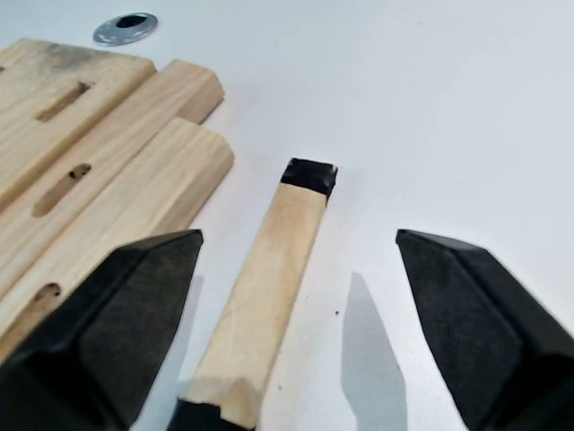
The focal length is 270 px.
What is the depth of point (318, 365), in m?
0.10
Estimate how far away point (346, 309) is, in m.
0.11
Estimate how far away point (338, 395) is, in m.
0.10
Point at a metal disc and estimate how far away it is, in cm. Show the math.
Position in the image: (126, 29)
Edge pixels: (94, 37), (157, 21)
Size in the image = √((157 − 94)² + (37 − 21)²) = 65 px
Real size ≈ 5.9 cm
Distance = focal length × real size / size in the image = 270 × 5.9 / 65 = 24.5 cm
